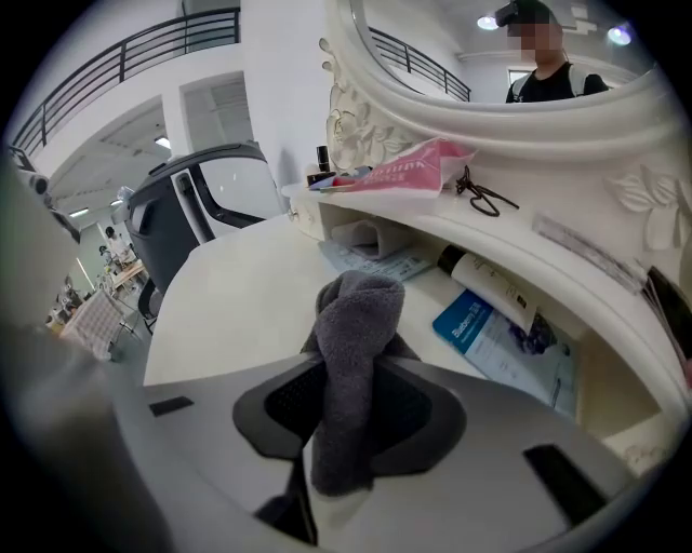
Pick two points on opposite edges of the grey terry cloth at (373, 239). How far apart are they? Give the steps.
True size ≈ 10.5 cm
Edge pixels: (333, 239), (411, 239)
Apparent size = 411 - 333 = 78 px
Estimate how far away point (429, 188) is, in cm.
8.8
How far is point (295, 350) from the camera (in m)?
0.128
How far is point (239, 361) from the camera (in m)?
0.120
